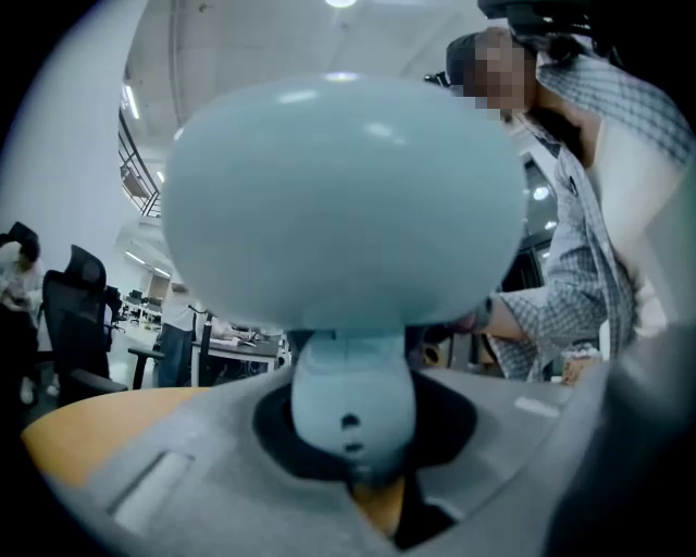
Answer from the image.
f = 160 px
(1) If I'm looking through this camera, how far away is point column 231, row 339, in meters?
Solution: 1.485 m
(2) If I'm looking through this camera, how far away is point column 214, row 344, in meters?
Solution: 1.162 m
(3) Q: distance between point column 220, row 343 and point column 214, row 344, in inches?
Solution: 3.9 in
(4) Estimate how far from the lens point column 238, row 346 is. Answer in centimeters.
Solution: 132.7 cm
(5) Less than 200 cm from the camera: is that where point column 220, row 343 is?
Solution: yes
